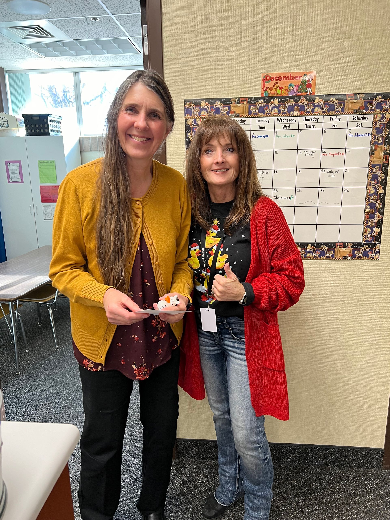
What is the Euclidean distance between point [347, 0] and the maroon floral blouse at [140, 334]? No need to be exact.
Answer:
Roughly 1.4 m
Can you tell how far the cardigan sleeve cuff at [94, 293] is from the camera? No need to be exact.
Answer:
Roughly 1.5 m
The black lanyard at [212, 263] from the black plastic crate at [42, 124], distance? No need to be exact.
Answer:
Roughly 3.7 m
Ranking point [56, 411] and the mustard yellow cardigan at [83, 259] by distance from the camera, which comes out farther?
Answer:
Point [56, 411]
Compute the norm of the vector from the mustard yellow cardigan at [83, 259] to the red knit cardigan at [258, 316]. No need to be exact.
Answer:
Roughly 0.6 m
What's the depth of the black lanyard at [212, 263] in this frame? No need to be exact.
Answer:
Roughly 1.7 m
